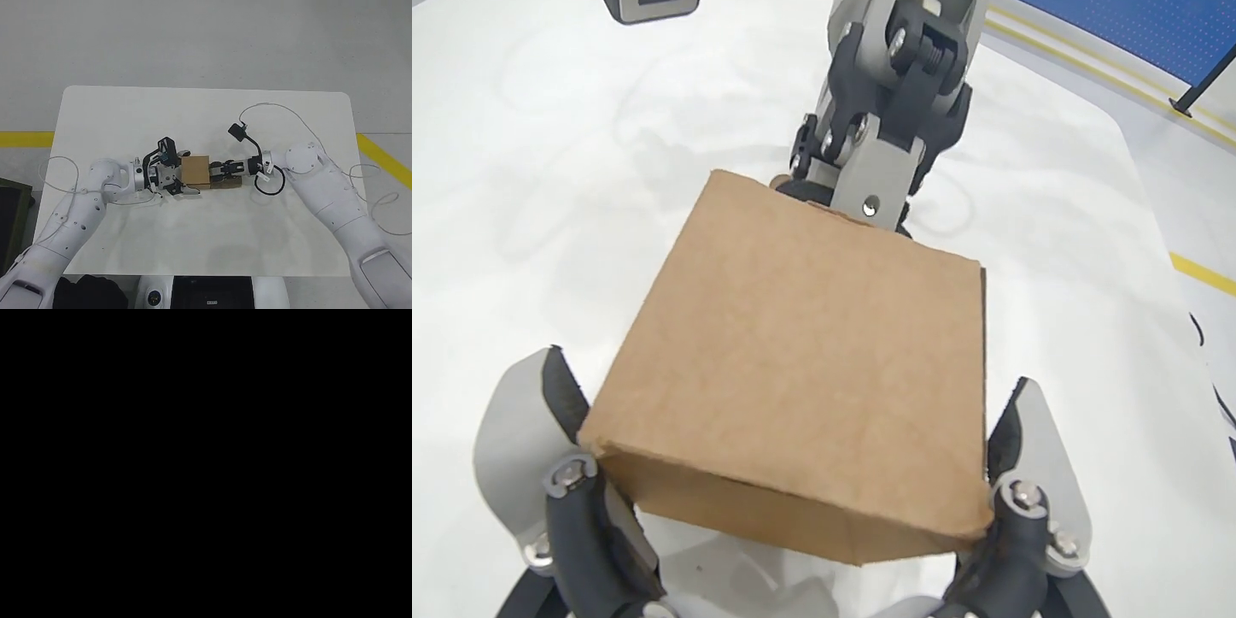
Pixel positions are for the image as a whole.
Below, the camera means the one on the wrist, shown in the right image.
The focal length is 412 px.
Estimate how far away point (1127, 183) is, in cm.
38.4
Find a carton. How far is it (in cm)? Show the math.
Location: (805, 367)
Opposite edges: (633, 322), (985, 450)
Size in the image = √((985 - 633)² + (450 - 322)²) = 375 px
Actual size ≈ 8.3 cm
Distance = focal length × actual size / size in the image = 412 × 8.3 / 375 = 9.1 cm
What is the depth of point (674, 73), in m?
0.265
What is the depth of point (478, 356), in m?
0.149
